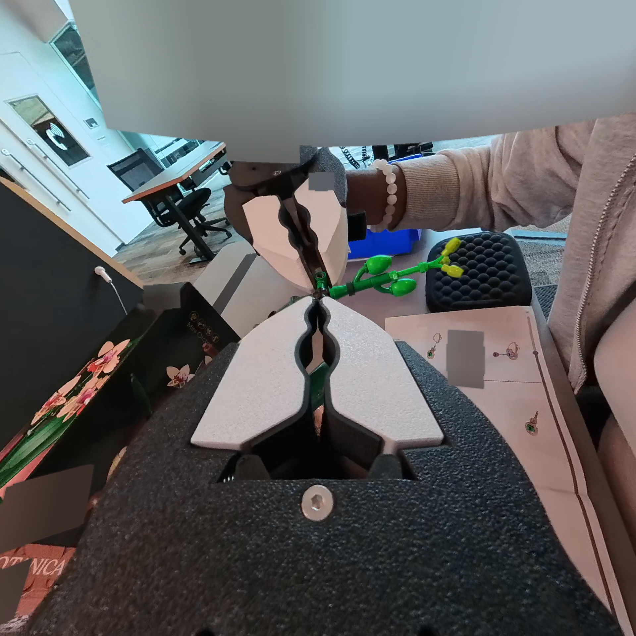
is the open instruction booklet @ [509, 396] more distant from the lens than the black cushion @ [482, 272]
True or false?
Answer: False.
The point at [625, 368] is how far from the camera?
Answer: 7.1 inches.
Could you check which is nearer to the camera, the point at [45, 356] or the point at [104, 416]?
Answer: The point at [104, 416].
